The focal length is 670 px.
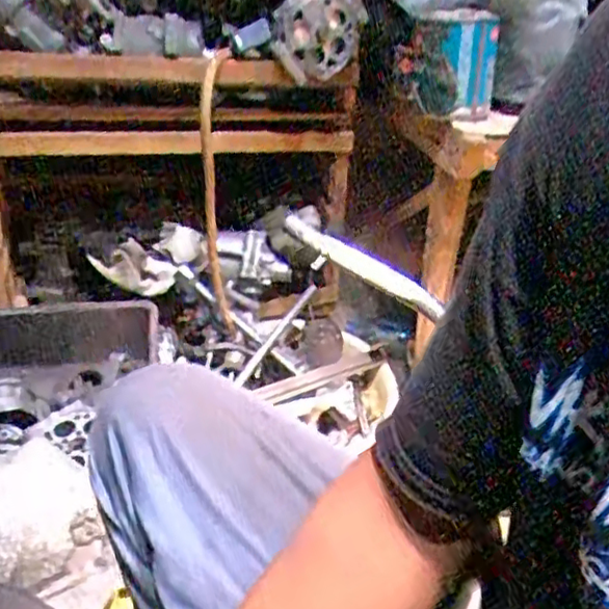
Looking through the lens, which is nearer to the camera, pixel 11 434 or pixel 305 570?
pixel 305 570

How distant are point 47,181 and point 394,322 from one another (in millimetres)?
661

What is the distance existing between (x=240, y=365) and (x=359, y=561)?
692mm

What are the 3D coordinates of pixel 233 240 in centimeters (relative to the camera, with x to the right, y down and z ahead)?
(-12.2, -11.0, 115.3)

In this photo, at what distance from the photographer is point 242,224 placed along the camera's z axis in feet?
3.799

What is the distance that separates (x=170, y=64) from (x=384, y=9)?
1.192ft

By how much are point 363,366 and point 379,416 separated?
0.089 m

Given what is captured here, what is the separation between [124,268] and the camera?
3.570 ft

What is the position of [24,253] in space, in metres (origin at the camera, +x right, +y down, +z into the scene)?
(-0.457, -0.084, 1.104)

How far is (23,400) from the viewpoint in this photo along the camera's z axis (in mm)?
969

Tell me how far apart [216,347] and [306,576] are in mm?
698

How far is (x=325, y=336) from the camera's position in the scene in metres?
1.218

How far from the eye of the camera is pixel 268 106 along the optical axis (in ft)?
3.329

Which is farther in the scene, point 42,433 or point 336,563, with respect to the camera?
point 42,433

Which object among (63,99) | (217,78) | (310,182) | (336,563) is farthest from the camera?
(310,182)

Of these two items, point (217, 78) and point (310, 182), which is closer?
point (217, 78)

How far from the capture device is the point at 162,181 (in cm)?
114.6

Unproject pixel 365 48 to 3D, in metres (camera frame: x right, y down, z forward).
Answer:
(0.094, -0.394, 1.028)

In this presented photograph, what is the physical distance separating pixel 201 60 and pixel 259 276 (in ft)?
1.247

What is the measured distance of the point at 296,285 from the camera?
1.210 m

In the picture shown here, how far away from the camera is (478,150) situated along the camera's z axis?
88.2 cm

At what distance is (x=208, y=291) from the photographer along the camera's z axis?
1.141 meters

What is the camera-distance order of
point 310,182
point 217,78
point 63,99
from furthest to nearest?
point 310,182 > point 217,78 > point 63,99
